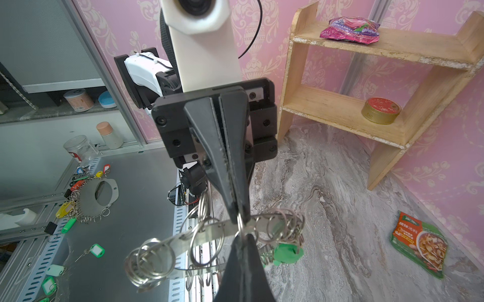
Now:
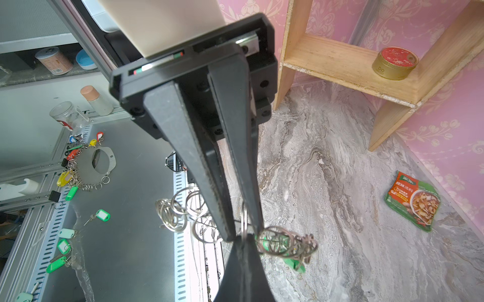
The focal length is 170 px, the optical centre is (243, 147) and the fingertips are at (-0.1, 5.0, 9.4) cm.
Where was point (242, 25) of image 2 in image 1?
[251, 81]
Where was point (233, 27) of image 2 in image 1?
[244, 81]
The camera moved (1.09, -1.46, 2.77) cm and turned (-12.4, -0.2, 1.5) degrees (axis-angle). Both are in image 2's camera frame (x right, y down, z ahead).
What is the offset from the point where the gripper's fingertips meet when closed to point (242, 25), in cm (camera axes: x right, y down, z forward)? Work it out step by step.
Match in image 1: (251, 81)
Lens distortion: small
Without the rotation = (251, 81) rotated by (12.4, 0.2, -1.5) degrees = (250, 34)
Parallax in y = 34 - 25 = 9 px, too small to triangulate
Depth by eye ~ 9.7 cm
Right of the camera ~ 0.0 cm
Down from the camera ~ -6.5 cm
From the fingertips = (right, down, depth) - fingertips = (0.0, -6.5, 9.7) - (-0.1, 5.0, 9.4) = (0.1, -11.5, 0.3) cm
Would closing now pinch that exact spot? no
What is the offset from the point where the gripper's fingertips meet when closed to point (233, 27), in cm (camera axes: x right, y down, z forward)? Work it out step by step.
Match in image 1: (244, 81)
Lens distortion: small
Without the rotation = (244, 81) rotated by (12.4, 0.2, -1.5) degrees = (242, 34)
Parallax in x = 242 - 233 = 9 px, too small to triangulate
Depth by eye ~ 9.7 cm
Right of the camera ~ -0.6 cm
Down from the camera ~ -6.4 cm
From the fingertips = (right, down, depth) - fingertips = (-0.6, -6.4, 9.7) - (-0.1, 5.0, 9.4) = (-0.5, -11.4, 0.3) cm
Would closing now pinch that exact spot? no
